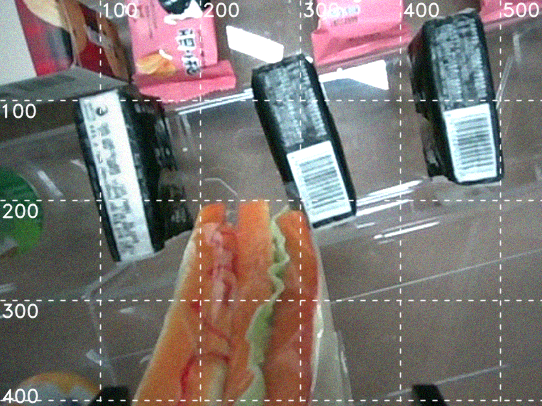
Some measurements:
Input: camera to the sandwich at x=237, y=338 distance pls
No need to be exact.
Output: Maybe 147 mm.
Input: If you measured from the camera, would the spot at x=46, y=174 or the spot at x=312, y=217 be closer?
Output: The spot at x=312, y=217 is nearer the lens.
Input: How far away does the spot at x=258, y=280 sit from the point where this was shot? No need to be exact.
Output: Maybe 168 mm.
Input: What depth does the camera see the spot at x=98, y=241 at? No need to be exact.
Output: Close to 348 mm.
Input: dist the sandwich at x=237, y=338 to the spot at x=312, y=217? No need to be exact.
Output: Around 86 mm, point to point.
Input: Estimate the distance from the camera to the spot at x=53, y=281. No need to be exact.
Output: It's roughly 364 mm from the lens.
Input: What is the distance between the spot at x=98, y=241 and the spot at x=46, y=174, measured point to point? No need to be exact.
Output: Somewhere around 54 mm.
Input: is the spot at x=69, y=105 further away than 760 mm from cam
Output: No
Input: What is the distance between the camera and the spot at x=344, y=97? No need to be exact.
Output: About 343 mm.
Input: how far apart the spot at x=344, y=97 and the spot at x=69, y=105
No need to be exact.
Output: My estimate is 182 mm.
